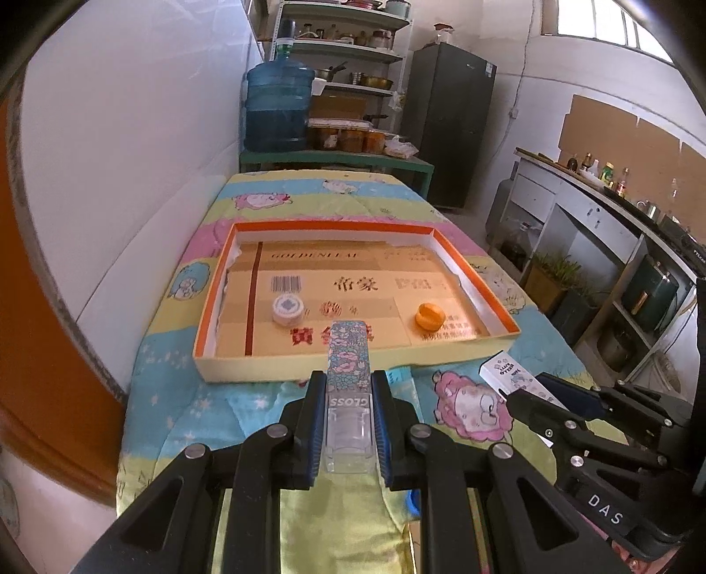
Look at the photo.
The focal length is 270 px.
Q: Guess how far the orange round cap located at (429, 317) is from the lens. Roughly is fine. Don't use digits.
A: Twenty-seven centimetres
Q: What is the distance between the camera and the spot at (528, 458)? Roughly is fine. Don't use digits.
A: Seventeen centimetres
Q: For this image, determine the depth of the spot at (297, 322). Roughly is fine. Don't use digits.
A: Twenty-five centimetres
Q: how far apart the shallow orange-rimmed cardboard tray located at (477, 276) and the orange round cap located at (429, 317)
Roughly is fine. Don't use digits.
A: Nine centimetres
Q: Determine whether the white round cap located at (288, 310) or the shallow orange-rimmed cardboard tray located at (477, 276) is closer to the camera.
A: The white round cap
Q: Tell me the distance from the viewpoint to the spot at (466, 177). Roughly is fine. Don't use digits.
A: Two hundred one centimetres
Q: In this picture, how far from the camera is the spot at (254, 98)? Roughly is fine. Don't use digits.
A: Seventy-four centimetres
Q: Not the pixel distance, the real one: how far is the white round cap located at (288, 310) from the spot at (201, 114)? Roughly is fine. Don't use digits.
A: Forty-three centimetres
